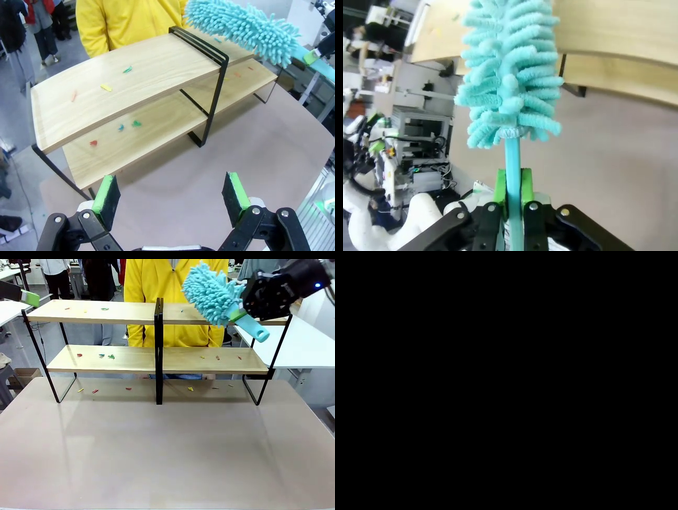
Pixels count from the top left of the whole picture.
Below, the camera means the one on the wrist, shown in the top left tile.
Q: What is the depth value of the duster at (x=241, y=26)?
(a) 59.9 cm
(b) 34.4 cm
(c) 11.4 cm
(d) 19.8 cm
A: b
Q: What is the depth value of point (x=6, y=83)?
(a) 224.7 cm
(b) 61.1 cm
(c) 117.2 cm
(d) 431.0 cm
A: a
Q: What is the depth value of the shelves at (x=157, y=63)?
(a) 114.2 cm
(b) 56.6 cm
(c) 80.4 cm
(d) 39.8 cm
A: d
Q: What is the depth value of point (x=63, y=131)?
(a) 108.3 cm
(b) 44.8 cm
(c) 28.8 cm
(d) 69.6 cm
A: c
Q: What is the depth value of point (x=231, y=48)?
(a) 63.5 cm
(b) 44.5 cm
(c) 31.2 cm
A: b
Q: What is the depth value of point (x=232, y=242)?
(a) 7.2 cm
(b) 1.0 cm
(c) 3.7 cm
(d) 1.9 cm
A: a
